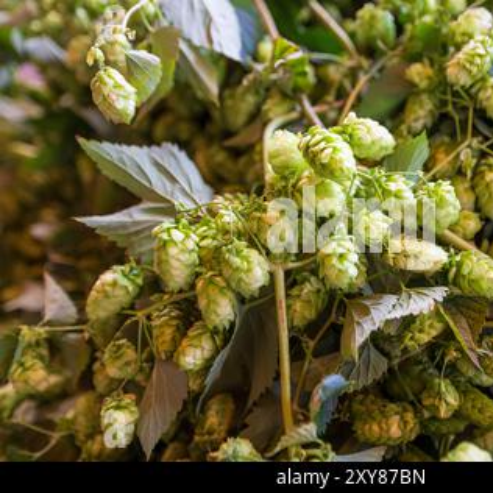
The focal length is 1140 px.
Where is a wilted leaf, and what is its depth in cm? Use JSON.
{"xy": [152, 172], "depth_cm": 51.9}
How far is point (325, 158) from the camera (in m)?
0.435
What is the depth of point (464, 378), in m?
0.483
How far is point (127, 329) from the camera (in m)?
0.504
